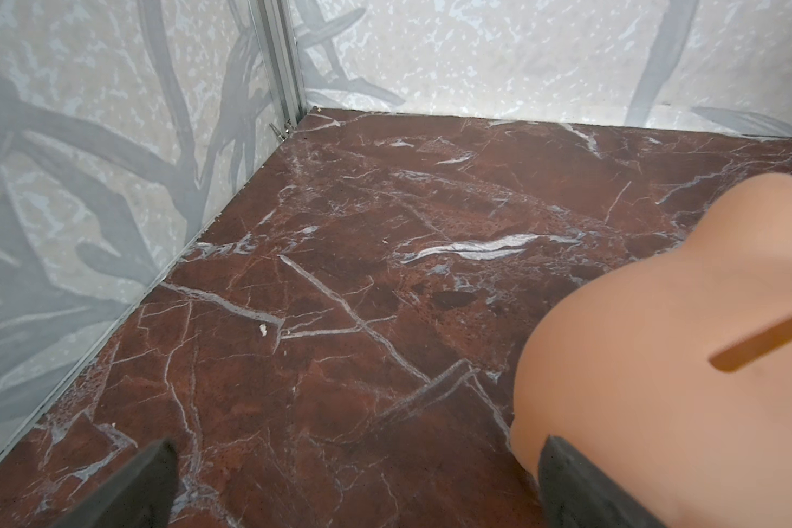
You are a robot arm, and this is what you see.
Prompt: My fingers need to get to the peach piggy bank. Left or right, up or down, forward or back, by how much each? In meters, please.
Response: 0.087 m to the right, 0.022 m up, 0.007 m forward

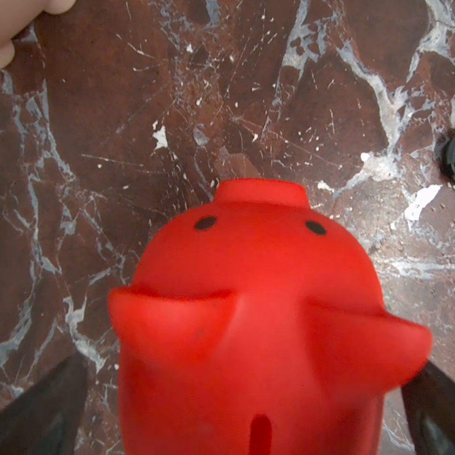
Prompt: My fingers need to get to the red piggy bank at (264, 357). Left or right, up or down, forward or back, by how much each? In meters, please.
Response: 0.006 m to the right, 0.018 m up, 0.009 m back

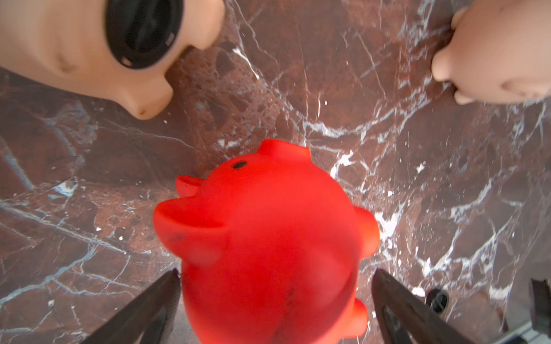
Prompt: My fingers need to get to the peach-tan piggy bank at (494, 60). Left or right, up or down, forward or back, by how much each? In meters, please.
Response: 0.187 m to the right, 0.093 m up, 0.123 m forward

